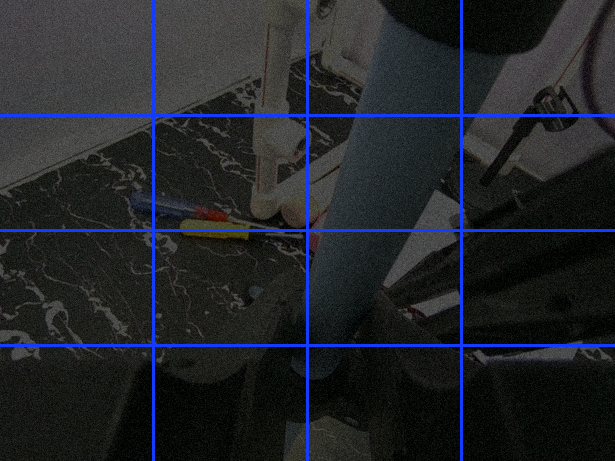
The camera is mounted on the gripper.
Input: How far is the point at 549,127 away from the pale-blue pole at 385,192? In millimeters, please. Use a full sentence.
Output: From the point at 549,127 to the pale-blue pole at 385,192 it is 513 mm.
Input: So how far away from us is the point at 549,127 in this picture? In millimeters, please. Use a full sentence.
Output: Relative to the camera, the point at 549,127 sits at a depth of 489 mm.
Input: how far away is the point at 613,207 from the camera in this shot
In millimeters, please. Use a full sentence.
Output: The estimated depth of the point at 613,207 from the camera is 140 mm.
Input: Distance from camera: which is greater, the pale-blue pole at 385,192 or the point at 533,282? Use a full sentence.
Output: In terms of distance to the camera, between the pale-blue pole at 385,192 and the point at 533,282 the larger belongs to the point at 533,282.
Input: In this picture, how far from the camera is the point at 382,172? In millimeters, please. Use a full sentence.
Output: The point at 382,172 has a depth from the camera of 75 mm.
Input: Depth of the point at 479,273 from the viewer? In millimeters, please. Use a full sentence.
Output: The camera sees the point at 479,273 at a depth of 160 mm.
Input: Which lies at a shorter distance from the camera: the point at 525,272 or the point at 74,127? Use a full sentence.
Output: The nearer to the camera, of the point at 525,272 and the point at 74,127, is the point at 525,272.
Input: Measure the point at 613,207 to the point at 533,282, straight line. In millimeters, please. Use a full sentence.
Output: Measured point to point, the point at 613,207 and the point at 533,282 are 38 mm apart.
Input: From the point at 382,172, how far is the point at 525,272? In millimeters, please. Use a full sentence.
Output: From the point at 382,172 to the point at 525,272 it is 116 mm.
